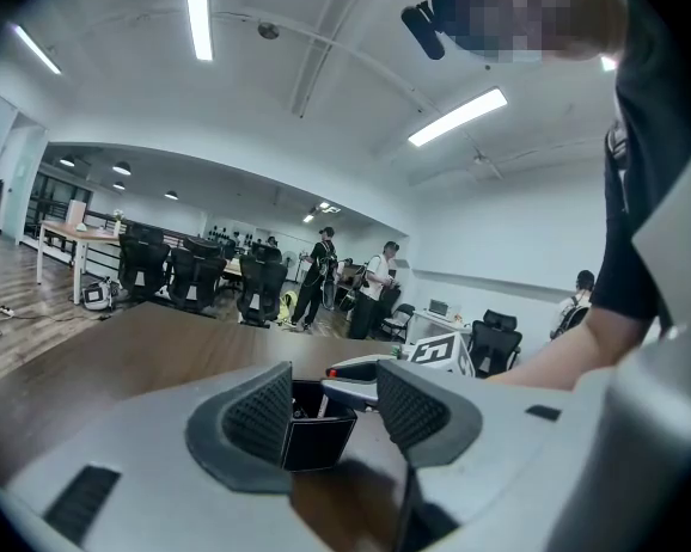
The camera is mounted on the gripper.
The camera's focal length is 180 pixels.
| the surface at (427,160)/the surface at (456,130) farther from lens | the surface at (427,160) |
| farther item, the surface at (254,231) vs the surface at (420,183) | the surface at (254,231) |
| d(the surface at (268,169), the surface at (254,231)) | 7.9 feet |
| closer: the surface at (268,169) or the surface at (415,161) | the surface at (268,169) |
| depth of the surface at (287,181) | 8.0 feet |
